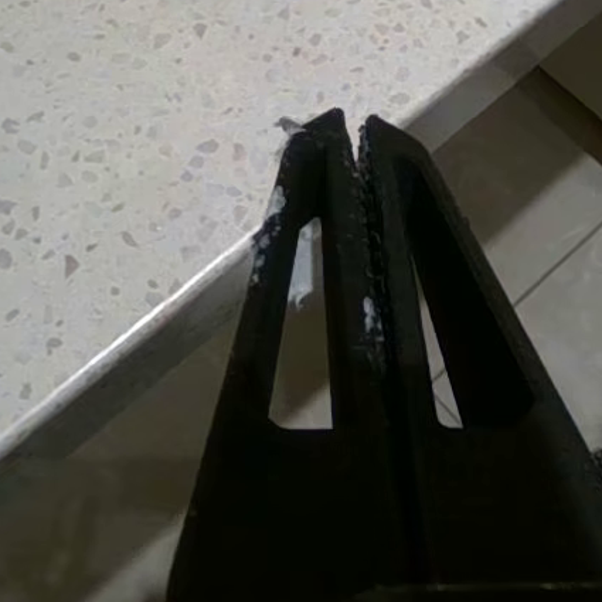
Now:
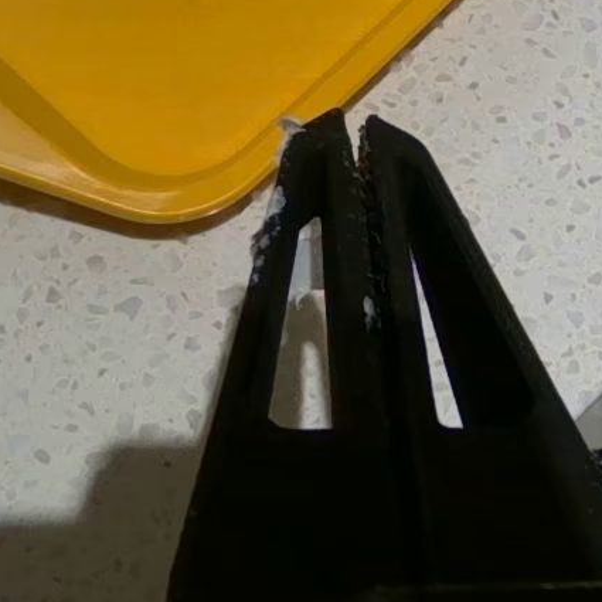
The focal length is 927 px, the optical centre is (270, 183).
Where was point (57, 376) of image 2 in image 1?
[86, 0]
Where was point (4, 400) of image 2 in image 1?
[43, 17]
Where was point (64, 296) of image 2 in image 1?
out of view
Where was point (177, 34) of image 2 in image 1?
out of view
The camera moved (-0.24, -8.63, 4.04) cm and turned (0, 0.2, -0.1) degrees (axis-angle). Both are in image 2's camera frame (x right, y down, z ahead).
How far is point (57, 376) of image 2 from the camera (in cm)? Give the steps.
Match in image 1: (86, 0)
Lens distortion: small
With the camera's turn undone = (86, 0) rotated by (0, -0.2, 0.1) degrees = (83, 0)
Disparity in y = 0 - 376 = -376 px
Pixels from centre = 0 - 183 = -183 px
Depth = (focal length · move down - pixels from centre · move ahead) / disparity = (927 · (-8.63) - (-183) · 4.04) / (-376) = (-8000.01 - (-739.32)) / (-376) = -7260.69 / (-376) = 19.3 cm
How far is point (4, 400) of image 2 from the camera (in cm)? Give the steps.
Match in image 1: (43, 17)
Lens distortion: small
With the camera's turn undone = (43, 17) rotated by (0, -0.2, 0.1) degrees = (40, 16)
Disparity in y = 16 - 400 = -384 px
Pixels from centre = 16 - 183 = -167 px
Depth = (focal length · move down - pixels from centre · move ahead) / disparity = (927 · (-8.63) - (-167) · 4.04) / (-384) = (-8000.01 - (-674.68)) / (-384) = -7325.33 / (-384) = 19.1 cm
